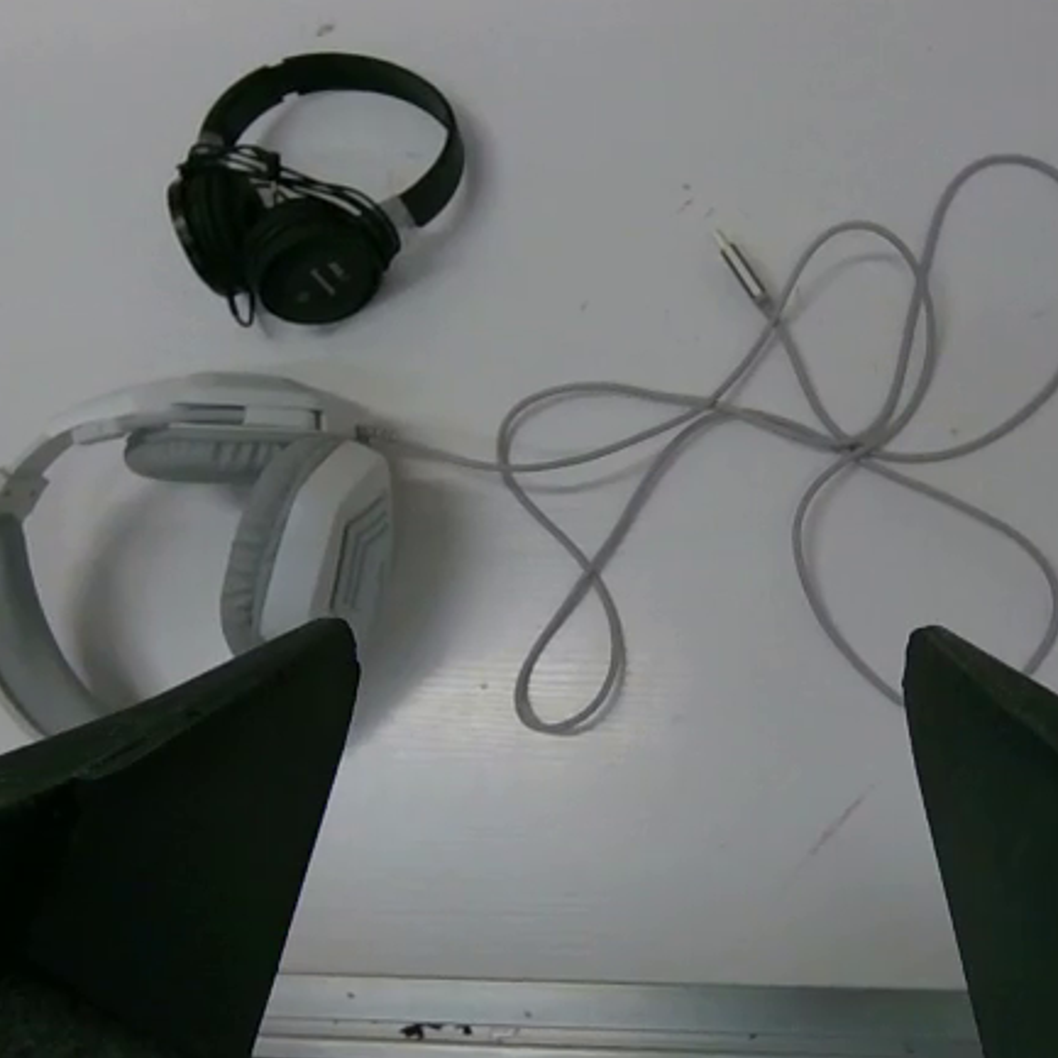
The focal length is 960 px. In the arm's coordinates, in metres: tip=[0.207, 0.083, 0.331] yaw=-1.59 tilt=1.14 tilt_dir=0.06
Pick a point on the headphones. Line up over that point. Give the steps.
Headphones: at (279, 238)
Where the gripper would land: (768, 735)
Offset right in the picture ~ -0.240 m
Offset up in the picture ~ 0.246 m
Picture right, in the arm's axes = (cos(yaw), sin(yaw)) = (cos(-1.59), sin(-1.59)) = (-0.019, -1.000)
Picture up, in the arm's axes = (-sin(yaw), cos(yaw)) = (1.000, -0.019)
Move = offset right * picture right + offset up * picture up = -0.240 * (-0.019, -1.000) + 0.246 * (1.000, -0.019) = (0.251, 0.235) m
Goal = tip + move = (0.207, 0.083) + (0.251, 0.235) = (0.458, 0.318) m
Distance to move = sqrt(0.251**2 + 0.235**2) = 0.344 m
Already lined up (within 0.02 m)? 0.344 >= 0.02, so no
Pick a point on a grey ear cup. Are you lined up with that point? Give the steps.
Grey ear cup: at (262, 524)
Where the gripper would land: (768, 735)
Offset right in the picture ~ -0.208 m
Offset up in the picture ~ 0.084 m
Picture right, in the arm's axes = (cos(yaw), sin(yaw)) = (cos(-1.59), sin(-1.59)) = (-0.019, -1.000)
Picture up, in the arm's axes = (-sin(yaw), cos(yaw)) = (1.000, -0.019)
Move = offset right * picture right + offset up * picture up = -0.208 * (-0.019, -1.000) + 0.084 * (1.000, -0.019) = (0.088, 0.206) m
Goal = tip + move = (0.207, 0.083) + (0.088, 0.206) = (0.295, 0.289) m
Distance to move = sqrt(0.088**2 + 0.206**2) = 0.224 m
Lined up (within 0.02 m)? 0.224 >= 0.02, so no
